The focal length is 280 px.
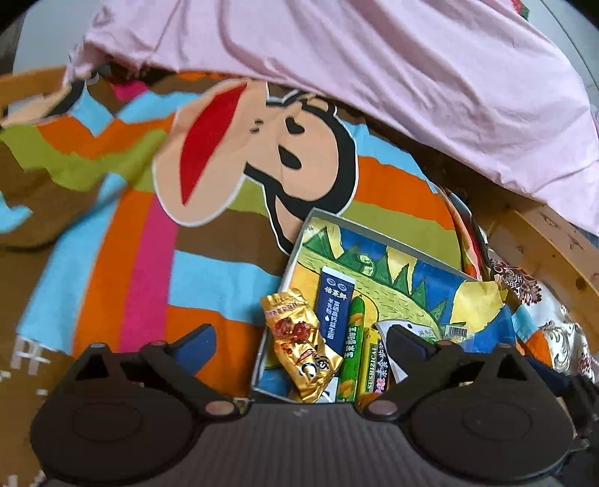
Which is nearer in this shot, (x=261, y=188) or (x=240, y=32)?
(x=261, y=188)

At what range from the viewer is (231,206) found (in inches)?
12.32

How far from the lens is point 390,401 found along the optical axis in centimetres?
6.2

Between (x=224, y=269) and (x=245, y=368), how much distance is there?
10.3 cm

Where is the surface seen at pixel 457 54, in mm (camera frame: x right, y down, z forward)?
(331, -438, 399)

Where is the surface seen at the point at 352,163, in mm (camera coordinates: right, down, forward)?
(84, -160, 433)

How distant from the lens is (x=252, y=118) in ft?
1.238

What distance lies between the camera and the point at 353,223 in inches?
14.72

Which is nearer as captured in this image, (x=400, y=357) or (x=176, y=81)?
(x=400, y=357)

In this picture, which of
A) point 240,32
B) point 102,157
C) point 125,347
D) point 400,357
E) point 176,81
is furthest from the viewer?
point 240,32

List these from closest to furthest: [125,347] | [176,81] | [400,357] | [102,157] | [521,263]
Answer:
[400,357] → [125,347] → [102,157] → [176,81] → [521,263]

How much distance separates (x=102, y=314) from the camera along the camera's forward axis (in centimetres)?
18.3

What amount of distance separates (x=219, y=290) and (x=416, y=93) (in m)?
0.527

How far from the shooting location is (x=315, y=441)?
0.049 metres

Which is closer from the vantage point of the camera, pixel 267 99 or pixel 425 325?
pixel 425 325

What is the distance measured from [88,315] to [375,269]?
13.61 inches

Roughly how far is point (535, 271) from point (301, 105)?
0.632m

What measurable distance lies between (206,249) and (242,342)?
105mm

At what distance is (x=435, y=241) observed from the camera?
0.450 meters

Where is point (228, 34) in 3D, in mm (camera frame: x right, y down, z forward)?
(-157, -482, 430)

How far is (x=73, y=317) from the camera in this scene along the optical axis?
160 millimetres

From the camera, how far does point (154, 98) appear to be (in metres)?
0.358

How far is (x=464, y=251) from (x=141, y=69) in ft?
2.567
